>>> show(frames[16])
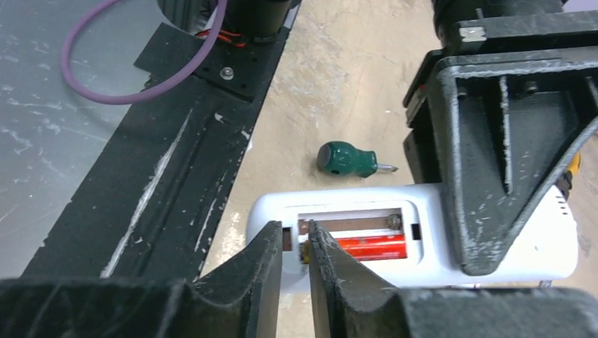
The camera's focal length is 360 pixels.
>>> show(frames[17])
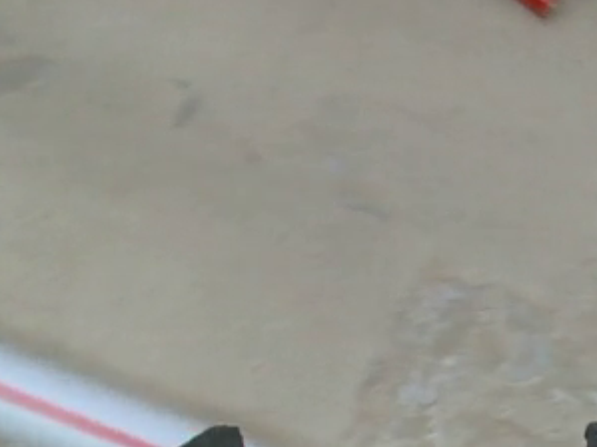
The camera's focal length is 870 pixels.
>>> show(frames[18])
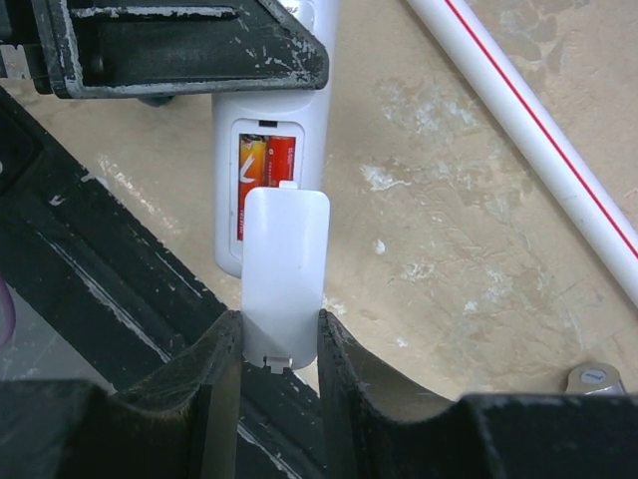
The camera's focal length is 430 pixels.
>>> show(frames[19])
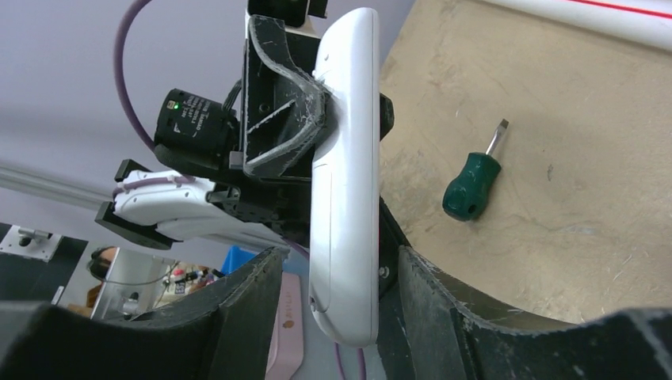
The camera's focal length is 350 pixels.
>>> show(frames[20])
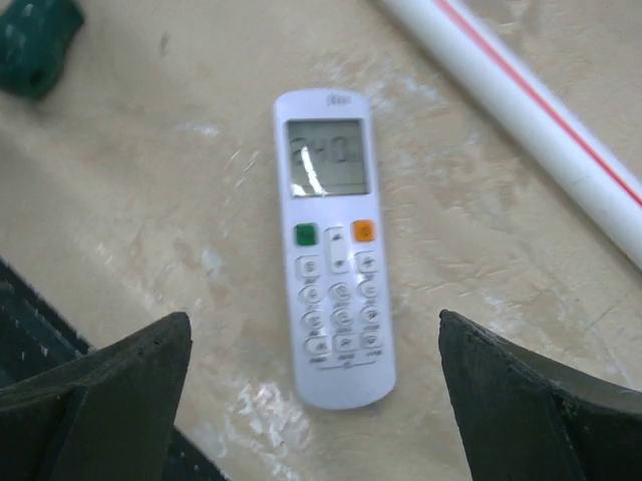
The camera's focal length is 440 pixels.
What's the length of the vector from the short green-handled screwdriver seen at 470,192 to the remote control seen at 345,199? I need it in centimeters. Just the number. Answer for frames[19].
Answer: 19.1
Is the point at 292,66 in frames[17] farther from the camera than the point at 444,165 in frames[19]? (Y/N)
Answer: N.
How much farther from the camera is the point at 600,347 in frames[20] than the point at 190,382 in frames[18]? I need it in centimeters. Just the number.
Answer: 12.6
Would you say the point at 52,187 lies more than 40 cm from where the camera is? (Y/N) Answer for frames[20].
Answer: N.
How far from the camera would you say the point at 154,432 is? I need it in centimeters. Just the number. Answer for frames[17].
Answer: 23.8
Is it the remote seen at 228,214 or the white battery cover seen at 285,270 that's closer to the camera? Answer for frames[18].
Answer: white battery cover
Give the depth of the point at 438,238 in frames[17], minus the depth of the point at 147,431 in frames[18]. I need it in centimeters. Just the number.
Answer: 23.2
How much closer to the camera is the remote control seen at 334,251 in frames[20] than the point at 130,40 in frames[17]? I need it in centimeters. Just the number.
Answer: 12.1
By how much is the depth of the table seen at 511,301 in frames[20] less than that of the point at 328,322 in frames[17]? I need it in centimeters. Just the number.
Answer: 5.9
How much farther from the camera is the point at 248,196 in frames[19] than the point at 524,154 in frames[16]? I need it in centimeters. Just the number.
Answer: 18.8
